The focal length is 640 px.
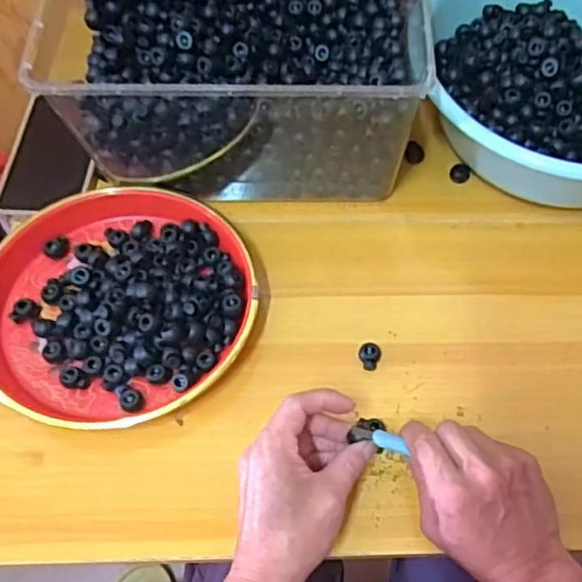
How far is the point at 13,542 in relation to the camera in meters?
0.466

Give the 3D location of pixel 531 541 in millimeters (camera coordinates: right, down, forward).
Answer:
(157, 163, 388)

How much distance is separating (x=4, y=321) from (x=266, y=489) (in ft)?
0.908

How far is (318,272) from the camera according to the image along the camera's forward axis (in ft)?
1.892

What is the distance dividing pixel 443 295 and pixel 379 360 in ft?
0.272

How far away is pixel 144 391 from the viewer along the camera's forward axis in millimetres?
509

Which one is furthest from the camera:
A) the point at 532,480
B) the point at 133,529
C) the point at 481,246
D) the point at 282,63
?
the point at 282,63

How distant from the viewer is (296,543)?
0.391 metres

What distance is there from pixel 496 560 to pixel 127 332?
1.060ft

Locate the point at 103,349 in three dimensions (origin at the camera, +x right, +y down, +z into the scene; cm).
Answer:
(-14.4, 4.7, 51.8)

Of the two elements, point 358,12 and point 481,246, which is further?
point 358,12

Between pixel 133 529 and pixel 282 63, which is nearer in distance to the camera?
pixel 133 529

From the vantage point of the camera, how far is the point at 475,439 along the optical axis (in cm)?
41.9

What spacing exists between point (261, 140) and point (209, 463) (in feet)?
0.836

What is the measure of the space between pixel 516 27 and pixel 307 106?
231 mm

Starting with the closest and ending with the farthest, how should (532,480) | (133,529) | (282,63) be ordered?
(532,480)
(133,529)
(282,63)

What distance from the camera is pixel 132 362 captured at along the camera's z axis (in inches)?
20.05

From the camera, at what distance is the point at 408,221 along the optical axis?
1.892 feet

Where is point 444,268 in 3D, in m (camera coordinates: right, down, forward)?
(0.136, -0.019, 0.558)

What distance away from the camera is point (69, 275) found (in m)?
0.547

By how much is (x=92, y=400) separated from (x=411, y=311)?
0.263 metres

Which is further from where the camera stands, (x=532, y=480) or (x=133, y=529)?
(x=133, y=529)

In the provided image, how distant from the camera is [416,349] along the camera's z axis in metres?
0.514
